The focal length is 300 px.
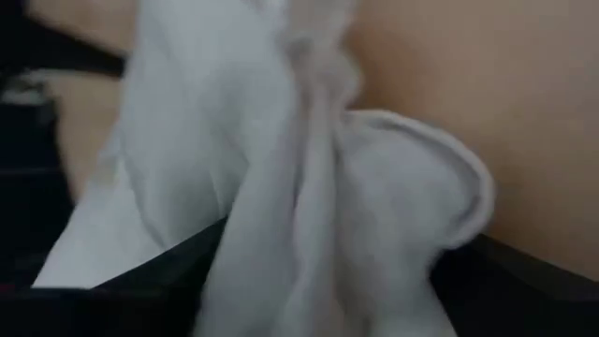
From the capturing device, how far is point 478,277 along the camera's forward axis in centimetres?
7.2

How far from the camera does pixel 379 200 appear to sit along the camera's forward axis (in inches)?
3.15

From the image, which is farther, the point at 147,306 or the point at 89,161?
the point at 89,161

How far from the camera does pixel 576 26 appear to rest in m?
0.078

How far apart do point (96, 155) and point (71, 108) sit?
0.214 feet

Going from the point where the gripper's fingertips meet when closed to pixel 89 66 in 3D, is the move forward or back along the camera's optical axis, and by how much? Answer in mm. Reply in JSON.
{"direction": "forward", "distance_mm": 35}

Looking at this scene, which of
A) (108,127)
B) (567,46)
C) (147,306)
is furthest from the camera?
(108,127)

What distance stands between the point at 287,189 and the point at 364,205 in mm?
21

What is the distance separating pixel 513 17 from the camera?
85 millimetres

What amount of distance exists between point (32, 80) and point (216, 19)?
1.183 feet

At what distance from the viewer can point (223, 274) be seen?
0.238ft

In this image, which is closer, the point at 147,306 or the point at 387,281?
the point at 147,306

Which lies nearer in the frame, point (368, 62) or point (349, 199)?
point (349, 199)

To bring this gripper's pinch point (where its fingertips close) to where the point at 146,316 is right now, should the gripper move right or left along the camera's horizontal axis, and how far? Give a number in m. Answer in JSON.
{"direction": "left", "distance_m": 0.036}

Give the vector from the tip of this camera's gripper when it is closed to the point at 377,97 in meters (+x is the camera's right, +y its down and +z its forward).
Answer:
(0.017, -0.045, 0.001)

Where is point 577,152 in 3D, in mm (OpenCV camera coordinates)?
(73, -5, 80)

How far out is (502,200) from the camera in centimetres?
9.0

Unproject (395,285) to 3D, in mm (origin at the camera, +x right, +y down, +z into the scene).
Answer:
(26, 31, 82)

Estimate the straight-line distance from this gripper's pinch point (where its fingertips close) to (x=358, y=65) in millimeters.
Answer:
59

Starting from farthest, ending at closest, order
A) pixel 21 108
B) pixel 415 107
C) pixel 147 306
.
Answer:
pixel 21 108, pixel 415 107, pixel 147 306

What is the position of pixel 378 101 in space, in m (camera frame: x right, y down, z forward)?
(0.028, -0.025, 0.110)

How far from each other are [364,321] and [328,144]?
52mm

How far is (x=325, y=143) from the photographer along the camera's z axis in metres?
0.083

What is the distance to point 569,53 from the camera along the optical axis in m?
0.079

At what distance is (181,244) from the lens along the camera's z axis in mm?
75

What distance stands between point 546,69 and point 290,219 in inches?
3.16

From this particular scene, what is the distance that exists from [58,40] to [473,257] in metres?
0.178
